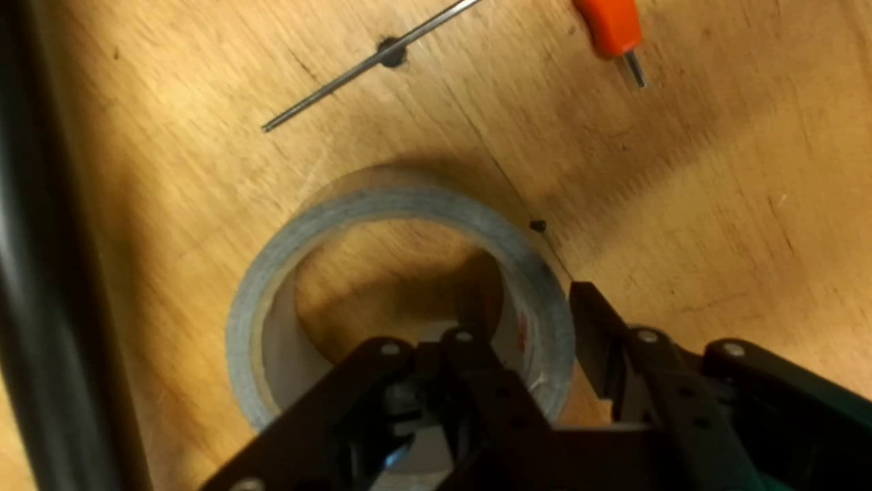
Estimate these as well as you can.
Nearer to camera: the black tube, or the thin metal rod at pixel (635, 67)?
black tube
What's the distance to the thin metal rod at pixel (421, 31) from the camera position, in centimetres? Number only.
16
